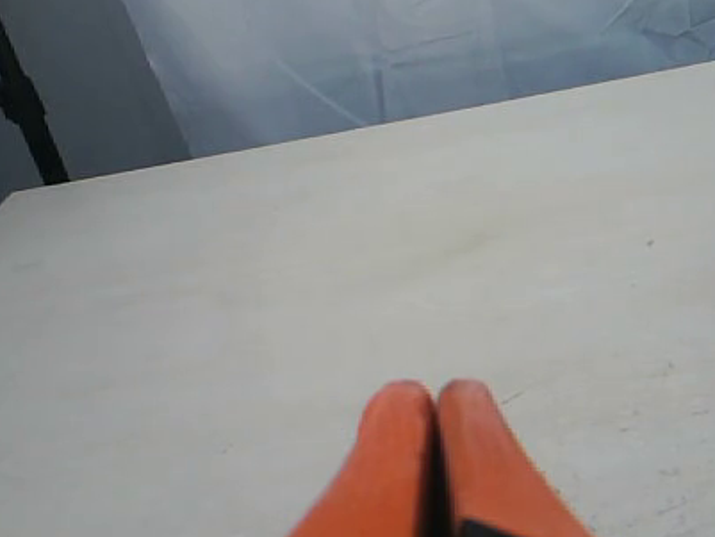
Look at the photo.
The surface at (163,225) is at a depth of 65.1 cm.
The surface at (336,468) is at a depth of 40.0 cm.
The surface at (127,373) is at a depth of 50.5 cm.
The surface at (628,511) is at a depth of 34.1 cm.
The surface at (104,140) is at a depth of 84.7 cm.
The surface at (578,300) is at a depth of 45.6 cm.
